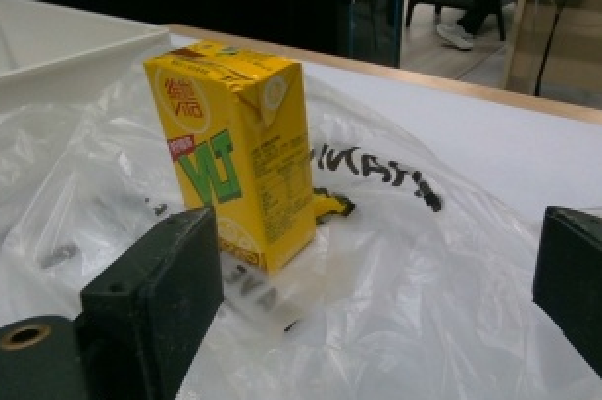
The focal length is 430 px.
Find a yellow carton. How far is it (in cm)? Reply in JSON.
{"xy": [234, 150], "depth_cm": 19.1}
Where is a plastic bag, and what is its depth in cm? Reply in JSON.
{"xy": [410, 306], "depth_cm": 21.0}
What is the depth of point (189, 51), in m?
0.201
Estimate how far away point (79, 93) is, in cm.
29.8
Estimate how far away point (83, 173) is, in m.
0.273
